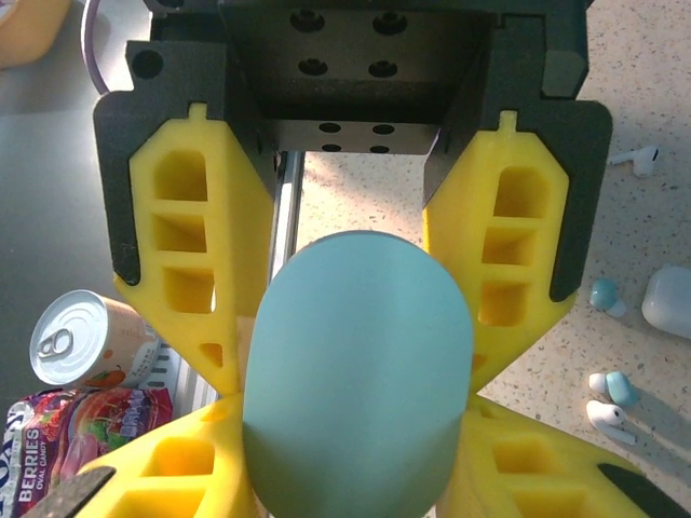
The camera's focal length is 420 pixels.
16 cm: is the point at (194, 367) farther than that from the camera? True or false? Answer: False
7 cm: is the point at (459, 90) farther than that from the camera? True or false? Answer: True
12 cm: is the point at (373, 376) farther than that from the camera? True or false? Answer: False
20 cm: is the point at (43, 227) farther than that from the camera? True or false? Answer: True
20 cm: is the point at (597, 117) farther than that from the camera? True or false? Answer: False
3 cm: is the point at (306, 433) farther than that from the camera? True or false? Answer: True
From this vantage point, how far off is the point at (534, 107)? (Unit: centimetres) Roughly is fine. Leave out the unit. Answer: 8
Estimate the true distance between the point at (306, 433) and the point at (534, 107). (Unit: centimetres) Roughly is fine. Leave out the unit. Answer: 7
